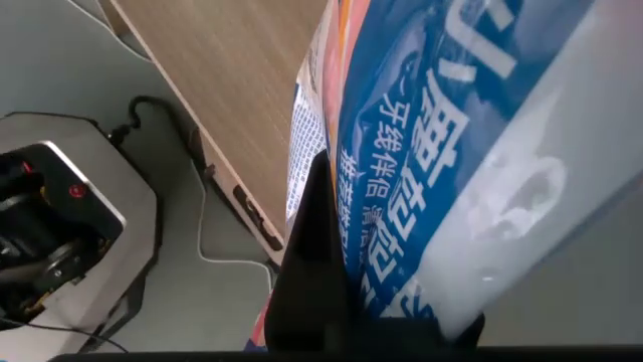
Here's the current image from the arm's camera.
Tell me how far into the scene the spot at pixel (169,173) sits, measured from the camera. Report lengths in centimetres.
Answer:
About 98.1 cm from the camera.
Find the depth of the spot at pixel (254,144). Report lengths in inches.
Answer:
Its depth is about 14.0 in.
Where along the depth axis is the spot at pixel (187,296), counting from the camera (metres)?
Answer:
It's roughly 0.948 m from the lens.
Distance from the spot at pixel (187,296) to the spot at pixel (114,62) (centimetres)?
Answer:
About 72.9 cm, straight-line.
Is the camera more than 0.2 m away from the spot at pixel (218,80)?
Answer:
Yes
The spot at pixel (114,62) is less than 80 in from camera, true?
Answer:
Yes
